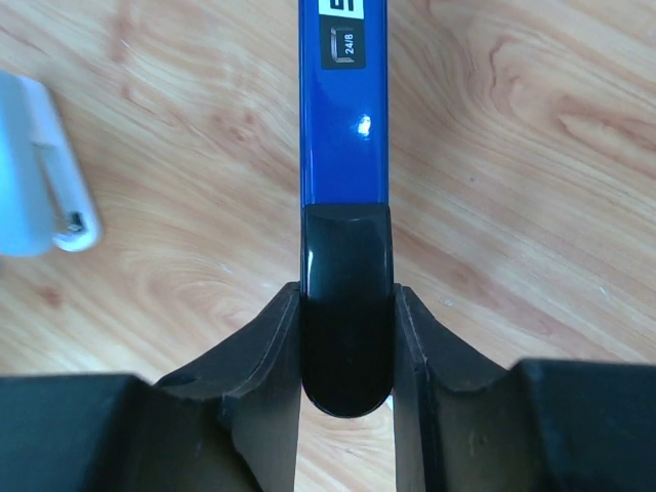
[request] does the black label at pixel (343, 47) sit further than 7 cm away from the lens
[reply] yes
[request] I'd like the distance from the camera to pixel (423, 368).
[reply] I'd estimate 8 cm.
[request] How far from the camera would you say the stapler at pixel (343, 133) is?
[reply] The camera is 13 cm from the stapler at pixel (343, 133).
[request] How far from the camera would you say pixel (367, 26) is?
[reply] Estimated at 12 cm.
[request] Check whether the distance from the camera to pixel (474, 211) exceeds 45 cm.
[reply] no
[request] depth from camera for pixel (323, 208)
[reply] 13 cm, roughly.
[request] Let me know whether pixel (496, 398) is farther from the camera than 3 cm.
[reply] yes
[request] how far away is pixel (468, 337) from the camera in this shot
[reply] 23 cm.
